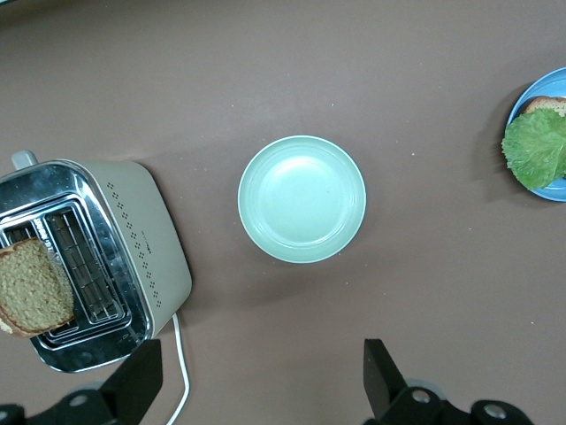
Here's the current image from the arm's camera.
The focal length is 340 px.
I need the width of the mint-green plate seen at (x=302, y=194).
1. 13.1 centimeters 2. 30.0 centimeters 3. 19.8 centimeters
3
